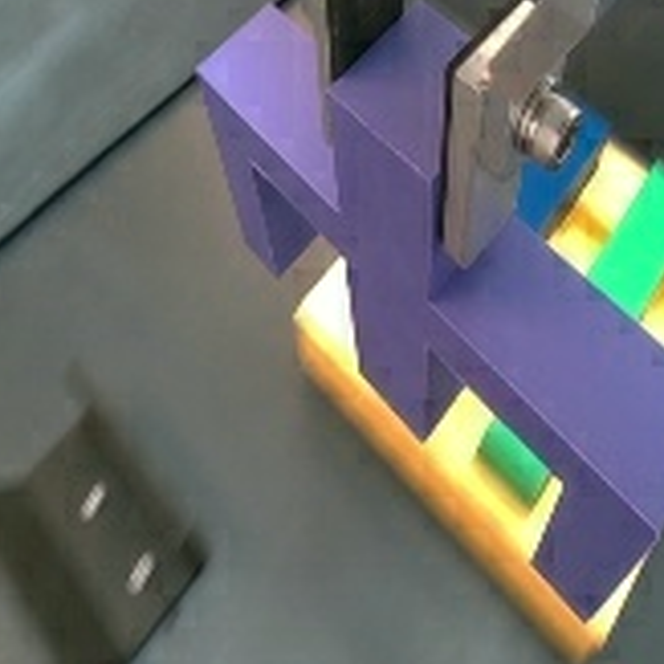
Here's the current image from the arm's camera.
| closest to lens, pixel <661, 543> or pixel <26, 348> | Pixel <661, 543>. |
| which farther pixel <140, 600> vs pixel <507, 372> | Pixel <140, 600>. |
| pixel <490, 580> range from camera | 38.9 centimeters. |
| pixel <274, 474> vs pixel <429, 95> closest | Pixel <429, 95>. |
| camera depth of the fixture @ <87, 519> | 41.5 centimeters. |
| d(the fixture @ <87, 519>, pixel <429, 95>) | 35.1 centimeters. |
| pixel <26, 348> distance from pixel <507, 372> | 41.8 centimeters. |
